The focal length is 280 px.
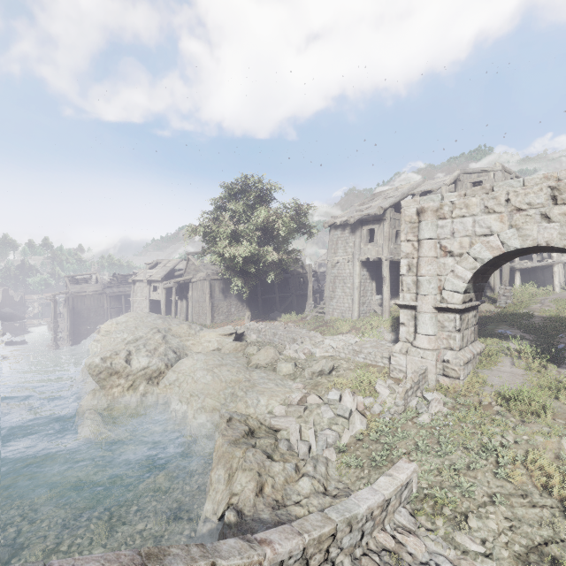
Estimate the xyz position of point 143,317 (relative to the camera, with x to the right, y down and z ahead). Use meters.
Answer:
(-14.21, 3.47, 28.88)

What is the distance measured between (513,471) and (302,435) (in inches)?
198

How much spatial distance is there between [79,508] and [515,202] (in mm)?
15031

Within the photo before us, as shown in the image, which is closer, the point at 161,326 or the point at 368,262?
the point at 368,262

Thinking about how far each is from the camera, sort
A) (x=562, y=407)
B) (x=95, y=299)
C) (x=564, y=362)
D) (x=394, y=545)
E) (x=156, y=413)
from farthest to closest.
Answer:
(x=95, y=299) → (x=156, y=413) → (x=564, y=362) → (x=562, y=407) → (x=394, y=545)

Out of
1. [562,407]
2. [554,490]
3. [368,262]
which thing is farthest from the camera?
[368,262]

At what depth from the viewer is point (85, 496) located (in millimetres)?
8914

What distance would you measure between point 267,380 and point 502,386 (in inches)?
308

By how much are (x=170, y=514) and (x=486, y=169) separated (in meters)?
23.1

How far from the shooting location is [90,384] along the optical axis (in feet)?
52.5

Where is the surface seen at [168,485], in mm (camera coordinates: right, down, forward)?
(-3566, 6293, 8812)

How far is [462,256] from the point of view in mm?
8984

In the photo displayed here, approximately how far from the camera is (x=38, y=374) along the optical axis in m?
23.5

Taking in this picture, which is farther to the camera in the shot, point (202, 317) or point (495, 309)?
point (202, 317)

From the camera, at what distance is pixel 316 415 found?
903cm

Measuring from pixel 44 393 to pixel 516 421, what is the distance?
2496 centimetres

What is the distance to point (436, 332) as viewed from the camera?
31.6 ft

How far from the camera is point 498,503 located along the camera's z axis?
5.35 metres

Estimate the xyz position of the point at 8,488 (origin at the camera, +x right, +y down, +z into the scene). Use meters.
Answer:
(-8.90, 6.66, 9.17)

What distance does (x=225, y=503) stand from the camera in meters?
6.16

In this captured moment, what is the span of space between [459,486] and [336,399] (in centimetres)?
408

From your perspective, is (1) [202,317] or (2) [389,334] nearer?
(2) [389,334]

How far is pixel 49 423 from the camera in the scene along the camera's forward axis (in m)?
14.1
